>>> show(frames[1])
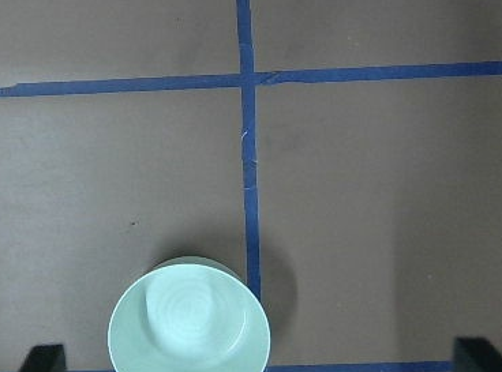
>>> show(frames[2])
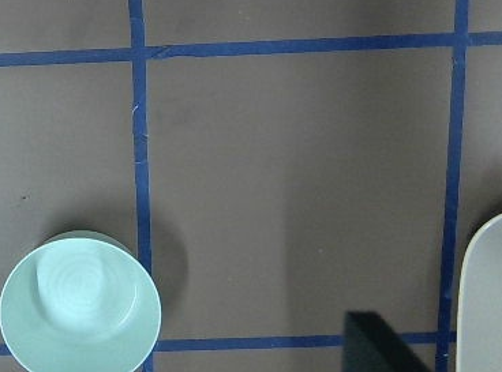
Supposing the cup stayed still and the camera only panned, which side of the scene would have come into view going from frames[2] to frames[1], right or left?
left
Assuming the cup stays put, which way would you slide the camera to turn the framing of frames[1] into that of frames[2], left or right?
right
